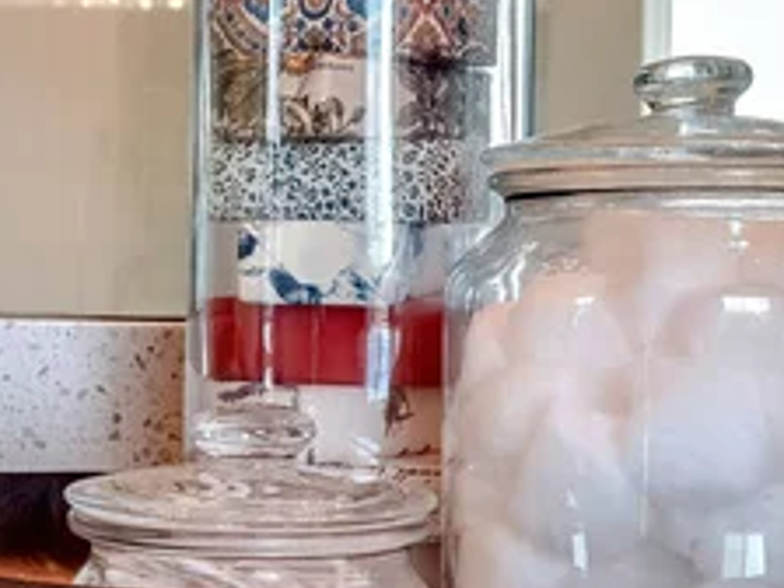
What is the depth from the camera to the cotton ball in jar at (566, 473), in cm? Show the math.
Edge pixels: (577, 401), (577, 566)
Physical size across the view ≈ 5.4 cm
Size in pixels = 566 − 401 = 165 px
Focal length ≈ 1690 px
Depth = focal length × physical size ÷ size in pixels = 1690 × 5.4 ÷ 165 = 55.3 cm
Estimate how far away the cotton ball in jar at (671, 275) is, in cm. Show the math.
Edge pixels: (597, 265), (739, 265)
Physical size across the view ≈ 4.8 cm
Size in pixels = 739 − 597 = 142 px
Depth = focal length × physical size ÷ size in pixels = 1690 × 4.8 ÷ 142 = 57.1 cm
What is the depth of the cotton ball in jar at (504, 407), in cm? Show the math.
Edge pixels: (532, 365), (468, 459)
Physical size across the view ≈ 3.9 cm
Size in pixels = √((532 − 468)² + (459 − 365)²) = 114 px
Depth = focal length × physical size ÷ size in pixels = 1690 × 3.9 ÷ 114 = 57.8 cm
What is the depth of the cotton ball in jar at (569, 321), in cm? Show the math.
Edge pixels: (507, 344), (631, 344)
Physical size across the view ≈ 4.2 cm
Size in pixels = 631 − 507 = 124 px
Depth = focal length × physical size ÷ size in pixels = 1690 × 4.2 ÷ 124 = 57.2 cm
